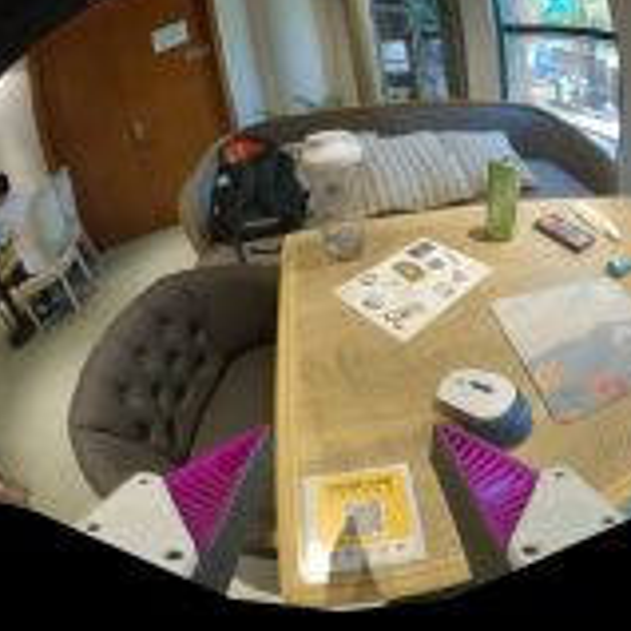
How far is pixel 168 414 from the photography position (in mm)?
666

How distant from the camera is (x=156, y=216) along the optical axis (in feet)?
10.288

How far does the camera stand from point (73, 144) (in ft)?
8.201

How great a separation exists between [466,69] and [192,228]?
2.641 m

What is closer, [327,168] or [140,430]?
[327,168]

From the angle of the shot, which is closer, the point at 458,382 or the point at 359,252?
the point at 458,382

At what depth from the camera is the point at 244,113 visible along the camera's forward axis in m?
2.628

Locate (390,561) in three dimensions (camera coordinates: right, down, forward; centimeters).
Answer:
(5.9, 21.4, 23.7)

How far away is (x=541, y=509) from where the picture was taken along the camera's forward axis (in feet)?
0.231

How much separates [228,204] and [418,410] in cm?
115.2

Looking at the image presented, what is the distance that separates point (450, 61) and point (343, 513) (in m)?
3.335

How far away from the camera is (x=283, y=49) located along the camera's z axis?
224.4cm

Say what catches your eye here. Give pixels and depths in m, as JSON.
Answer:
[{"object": "green bottle", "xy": [502, 200], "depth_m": 0.513}, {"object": "grey armchair", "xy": [176, 363], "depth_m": 0.730}, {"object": "QR code", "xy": [359, 513], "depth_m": 0.279}, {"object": "light wooden table", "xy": [394, 363], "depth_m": 0.408}, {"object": "blue-grey mat", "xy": [581, 347], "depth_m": 0.349}, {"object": "small white mouse", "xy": [482, 394], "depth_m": 0.309}]

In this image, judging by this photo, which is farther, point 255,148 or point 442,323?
point 255,148

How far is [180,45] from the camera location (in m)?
2.197

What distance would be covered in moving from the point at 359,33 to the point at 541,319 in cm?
276.5

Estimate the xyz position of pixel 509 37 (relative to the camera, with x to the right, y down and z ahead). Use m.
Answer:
(1.416, -2.075, 1.623)

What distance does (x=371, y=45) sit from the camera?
201.8 cm
